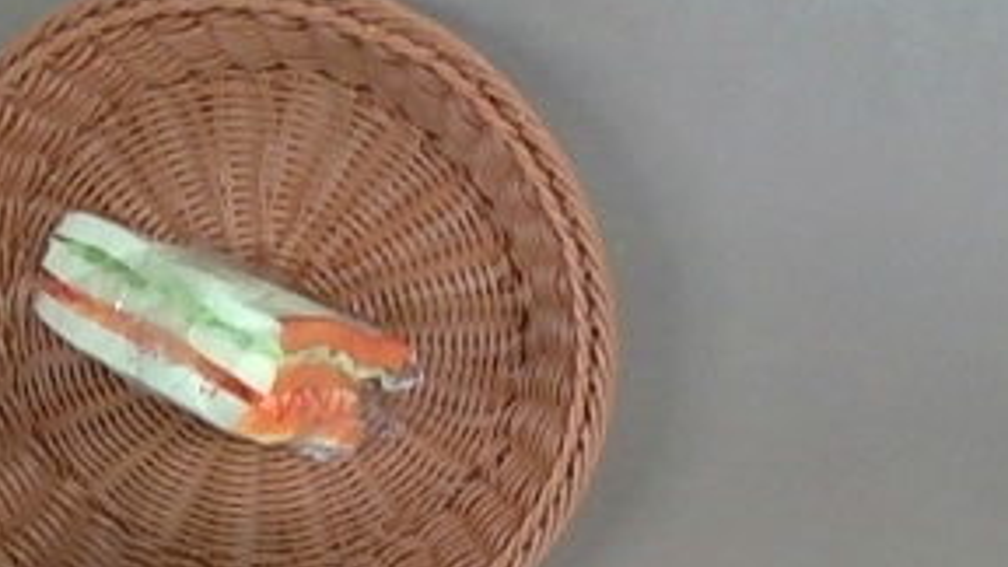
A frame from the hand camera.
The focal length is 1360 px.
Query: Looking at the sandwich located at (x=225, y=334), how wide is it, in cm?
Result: The sandwich located at (x=225, y=334): about 5.6 centimeters.
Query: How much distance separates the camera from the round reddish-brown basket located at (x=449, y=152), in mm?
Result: Around 565 millimeters.
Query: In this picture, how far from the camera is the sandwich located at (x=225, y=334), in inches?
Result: Its depth is about 18.8 inches.
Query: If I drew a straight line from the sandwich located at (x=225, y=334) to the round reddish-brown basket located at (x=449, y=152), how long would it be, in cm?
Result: Straight line: 13.7 centimeters.
